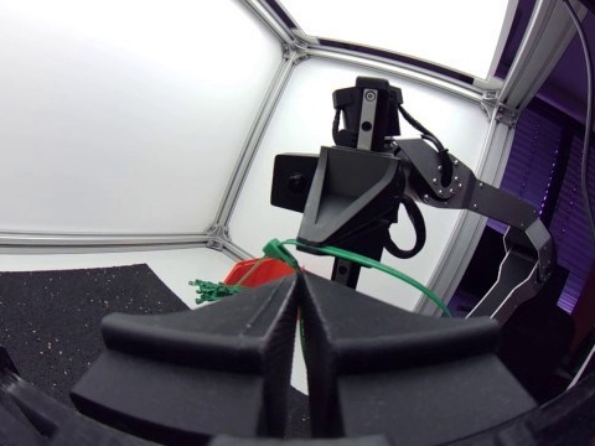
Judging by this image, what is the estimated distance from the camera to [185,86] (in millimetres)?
635

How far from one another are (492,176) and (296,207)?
0.646 m

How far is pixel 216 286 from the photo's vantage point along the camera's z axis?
1.709 feet

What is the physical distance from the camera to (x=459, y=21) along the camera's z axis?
408mm

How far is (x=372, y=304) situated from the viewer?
64 mm

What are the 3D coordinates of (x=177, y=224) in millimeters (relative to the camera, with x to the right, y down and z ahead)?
(-380, 10, 839)

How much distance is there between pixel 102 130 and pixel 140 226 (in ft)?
0.995

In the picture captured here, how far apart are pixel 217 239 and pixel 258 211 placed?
0.580ft

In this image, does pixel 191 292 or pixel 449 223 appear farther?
pixel 449 223

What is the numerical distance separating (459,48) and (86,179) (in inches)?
37.08

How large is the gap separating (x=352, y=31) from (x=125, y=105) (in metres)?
0.638

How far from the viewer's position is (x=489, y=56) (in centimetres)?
45.7

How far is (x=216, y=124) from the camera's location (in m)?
0.792

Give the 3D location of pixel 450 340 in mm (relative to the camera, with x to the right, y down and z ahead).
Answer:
(25, 20, 39)

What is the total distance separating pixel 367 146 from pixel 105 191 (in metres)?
0.657

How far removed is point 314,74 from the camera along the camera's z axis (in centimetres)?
85.8

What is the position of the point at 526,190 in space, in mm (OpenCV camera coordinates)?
(2047, -248, 1893)

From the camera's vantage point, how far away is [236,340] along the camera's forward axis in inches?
1.63

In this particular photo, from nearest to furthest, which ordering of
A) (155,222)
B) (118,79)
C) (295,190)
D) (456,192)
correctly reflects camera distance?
(295,190) → (456,192) → (118,79) → (155,222)

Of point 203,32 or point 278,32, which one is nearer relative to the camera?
point 203,32

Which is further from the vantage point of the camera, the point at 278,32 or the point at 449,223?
the point at 278,32

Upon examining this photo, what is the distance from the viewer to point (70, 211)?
1.644 ft

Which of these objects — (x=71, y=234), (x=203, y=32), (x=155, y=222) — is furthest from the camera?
(x=155, y=222)
